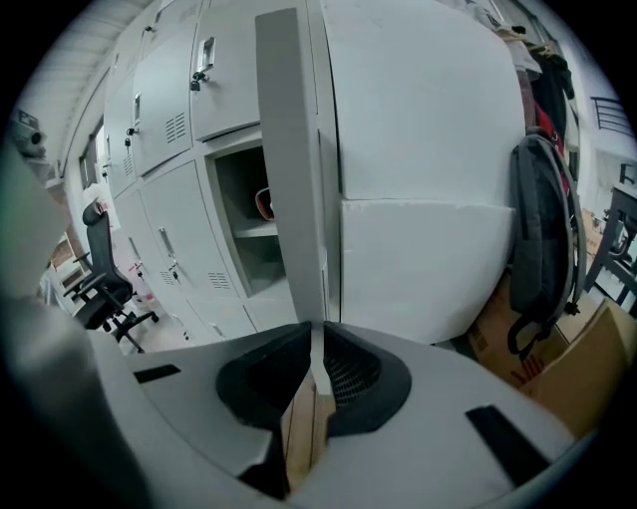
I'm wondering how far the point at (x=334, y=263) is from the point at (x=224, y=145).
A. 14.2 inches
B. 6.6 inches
A. 14.2 inches

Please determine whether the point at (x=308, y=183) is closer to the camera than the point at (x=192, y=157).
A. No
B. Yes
B. Yes

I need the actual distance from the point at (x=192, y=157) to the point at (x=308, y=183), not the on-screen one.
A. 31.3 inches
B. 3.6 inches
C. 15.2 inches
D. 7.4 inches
C. 15.2 inches

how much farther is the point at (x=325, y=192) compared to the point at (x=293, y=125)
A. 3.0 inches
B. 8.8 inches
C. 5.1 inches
B. 8.8 inches

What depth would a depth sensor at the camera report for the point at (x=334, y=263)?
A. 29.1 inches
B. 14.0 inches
B. 14.0 inches

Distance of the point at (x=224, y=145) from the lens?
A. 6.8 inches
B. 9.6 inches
B. 9.6 inches

